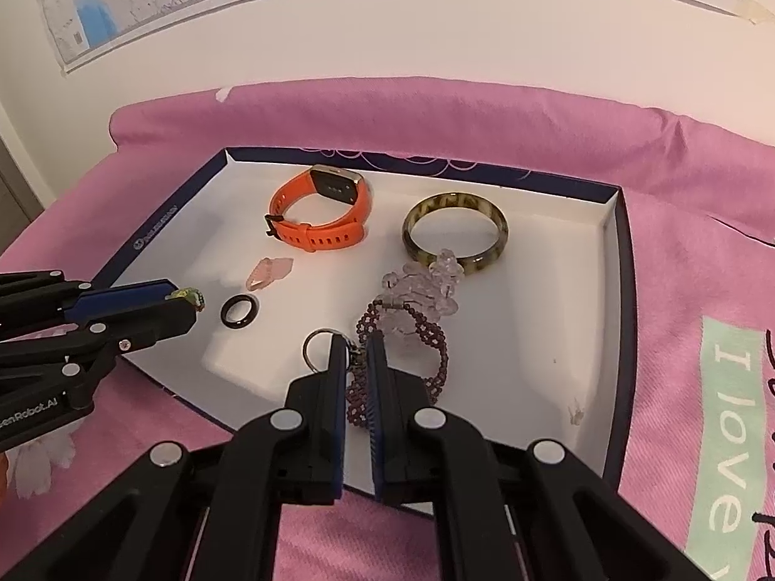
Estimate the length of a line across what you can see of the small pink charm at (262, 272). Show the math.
True size ≈ 3.0 cm
Endpoints: (246, 281), (291, 258)
Apparent size = √((291 - 246)² + (281 - 258)²) = 51 px
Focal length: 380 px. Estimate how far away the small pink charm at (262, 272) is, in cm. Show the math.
Distance from the camera = focal length · true size / apparent size = 380 · 3.0 / 51 = 22.4 cm
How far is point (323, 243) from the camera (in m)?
0.227
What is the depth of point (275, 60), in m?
0.350
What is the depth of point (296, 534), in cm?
12.4
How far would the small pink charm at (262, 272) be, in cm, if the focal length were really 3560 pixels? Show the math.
Distance from the camera = focal length · true size / apparent size = 3560 · 3.0 / 51 = 209.4 cm
